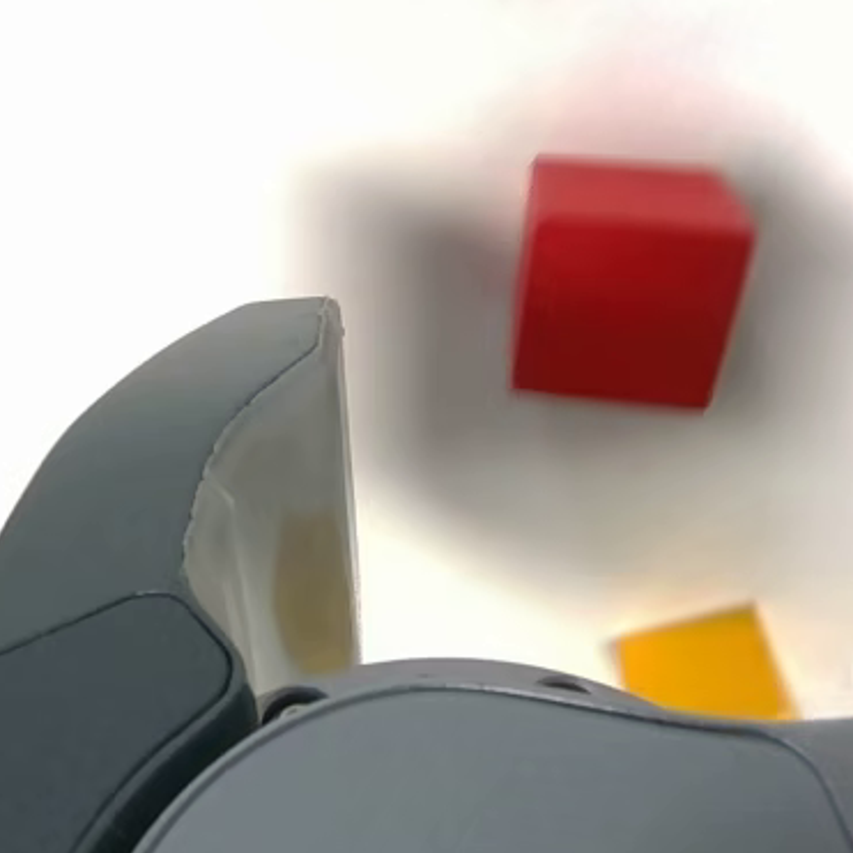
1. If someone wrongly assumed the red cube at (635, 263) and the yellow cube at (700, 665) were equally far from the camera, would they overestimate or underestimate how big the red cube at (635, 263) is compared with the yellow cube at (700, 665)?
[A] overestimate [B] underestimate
[A] overestimate
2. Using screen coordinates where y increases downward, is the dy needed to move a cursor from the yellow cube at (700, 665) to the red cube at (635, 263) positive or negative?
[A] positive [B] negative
[B] negative
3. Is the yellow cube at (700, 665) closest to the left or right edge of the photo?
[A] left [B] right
[B] right
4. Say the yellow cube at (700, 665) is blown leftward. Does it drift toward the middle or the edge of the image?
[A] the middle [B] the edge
[A] the middle
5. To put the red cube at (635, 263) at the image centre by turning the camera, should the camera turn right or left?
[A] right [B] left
[A] right
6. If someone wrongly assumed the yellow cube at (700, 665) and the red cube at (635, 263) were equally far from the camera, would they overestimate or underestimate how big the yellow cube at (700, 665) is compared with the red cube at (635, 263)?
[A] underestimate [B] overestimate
[A] underestimate
